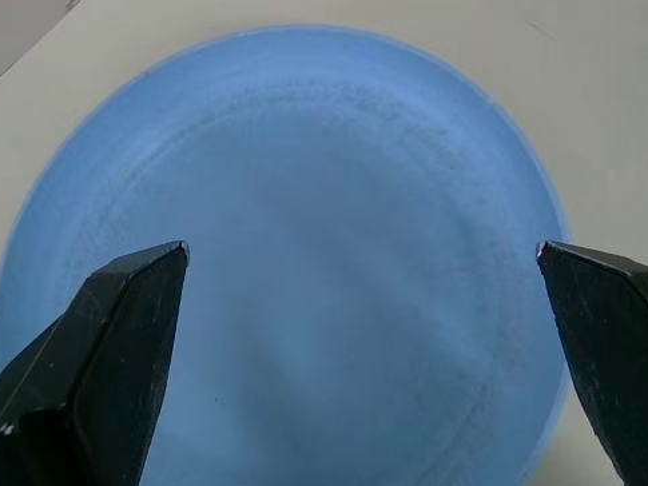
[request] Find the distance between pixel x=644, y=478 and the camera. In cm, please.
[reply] I'd estimate 7.4 cm.
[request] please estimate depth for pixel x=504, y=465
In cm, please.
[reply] Around 16.0 cm.
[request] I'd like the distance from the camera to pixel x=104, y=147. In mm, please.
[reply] That's 215 mm.
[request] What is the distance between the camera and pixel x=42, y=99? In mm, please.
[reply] Pixel x=42, y=99 sits about 258 mm away.
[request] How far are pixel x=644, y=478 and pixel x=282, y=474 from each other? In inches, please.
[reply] Somewhere around 4.8 in.
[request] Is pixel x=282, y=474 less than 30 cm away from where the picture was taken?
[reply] Yes
